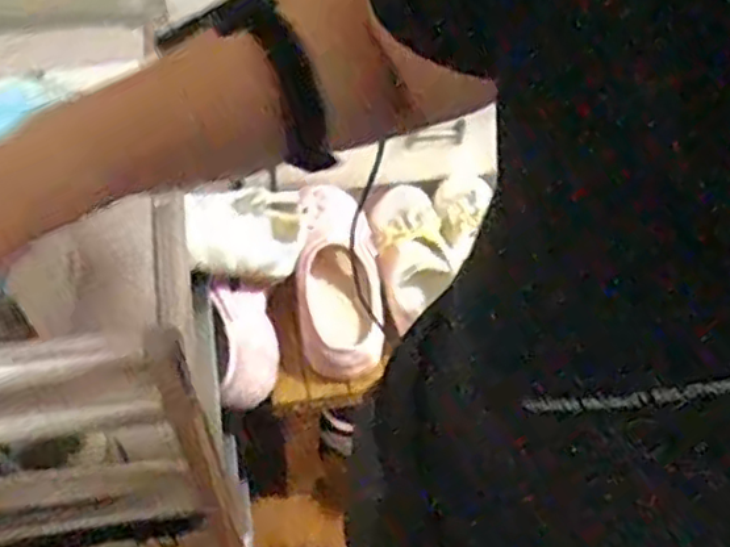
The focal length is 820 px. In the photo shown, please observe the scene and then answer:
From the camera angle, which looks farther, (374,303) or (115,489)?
(374,303)

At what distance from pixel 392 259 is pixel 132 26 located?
398 mm

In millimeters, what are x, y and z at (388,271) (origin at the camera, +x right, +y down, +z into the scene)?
(29, -2, 1014)

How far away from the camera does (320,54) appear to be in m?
0.432

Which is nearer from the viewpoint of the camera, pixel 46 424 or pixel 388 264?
pixel 46 424

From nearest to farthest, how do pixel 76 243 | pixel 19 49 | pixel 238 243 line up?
pixel 76 243
pixel 19 49
pixel 238 243

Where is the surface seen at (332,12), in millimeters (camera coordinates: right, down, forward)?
(-17, -134, 423)

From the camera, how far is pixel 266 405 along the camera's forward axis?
1.029m

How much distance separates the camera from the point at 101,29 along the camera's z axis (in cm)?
82.8

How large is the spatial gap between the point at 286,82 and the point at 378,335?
0.596m

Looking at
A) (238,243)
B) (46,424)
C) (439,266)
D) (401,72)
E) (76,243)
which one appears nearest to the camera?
(401,72)

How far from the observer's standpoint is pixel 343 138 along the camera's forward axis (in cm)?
45.3

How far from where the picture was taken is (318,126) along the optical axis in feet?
1.481

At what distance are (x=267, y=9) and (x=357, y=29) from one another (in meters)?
0.047

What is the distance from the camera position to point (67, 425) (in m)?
0.614

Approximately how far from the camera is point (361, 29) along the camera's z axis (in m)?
0.430

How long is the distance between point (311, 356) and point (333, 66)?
0.651m

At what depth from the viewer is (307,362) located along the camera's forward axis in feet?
3.430

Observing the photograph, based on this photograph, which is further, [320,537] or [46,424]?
[320,537]

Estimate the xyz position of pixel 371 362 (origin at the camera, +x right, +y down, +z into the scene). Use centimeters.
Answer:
(0.8, 10.9, 100.7)

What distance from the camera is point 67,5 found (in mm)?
780

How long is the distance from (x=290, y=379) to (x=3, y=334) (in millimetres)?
488

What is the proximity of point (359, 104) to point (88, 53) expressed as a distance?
0.506m
